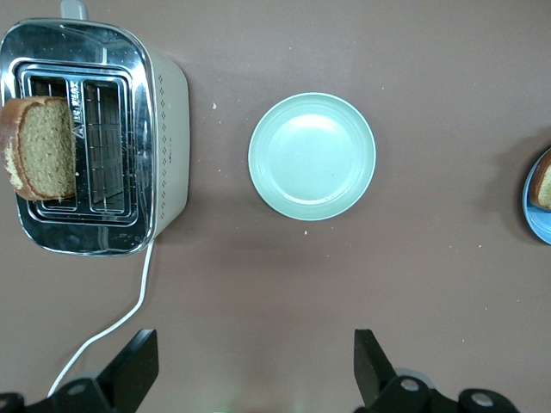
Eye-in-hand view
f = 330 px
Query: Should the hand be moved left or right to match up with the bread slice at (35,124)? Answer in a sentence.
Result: Compared with the jaws, the bread slice at (35,124) is off to the left.
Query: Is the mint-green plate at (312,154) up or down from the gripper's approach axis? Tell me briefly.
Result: It's up in the gripper's frame.
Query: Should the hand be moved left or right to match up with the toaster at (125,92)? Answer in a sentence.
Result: Compared with the jaws, the toaster at (125,92) is off to the left.
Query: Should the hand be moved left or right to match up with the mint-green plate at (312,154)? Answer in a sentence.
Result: Compared with the jaws, the mint-green plate at (312,154) is off to the right.
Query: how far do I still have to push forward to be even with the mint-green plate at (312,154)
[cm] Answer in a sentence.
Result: To be level with the mint-green plate at (312,154), the gripper must still advance 38.0 centimeters.
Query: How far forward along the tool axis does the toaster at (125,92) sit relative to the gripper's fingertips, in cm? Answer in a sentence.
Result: The fingertips would draw even with the toaster at (125,92) after a forward move of 18.7 centimeters.
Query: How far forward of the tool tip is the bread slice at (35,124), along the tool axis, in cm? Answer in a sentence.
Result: The along-axis distance from the fingertips to the bread slice at (35,124) works out to 16.6 centimeters.
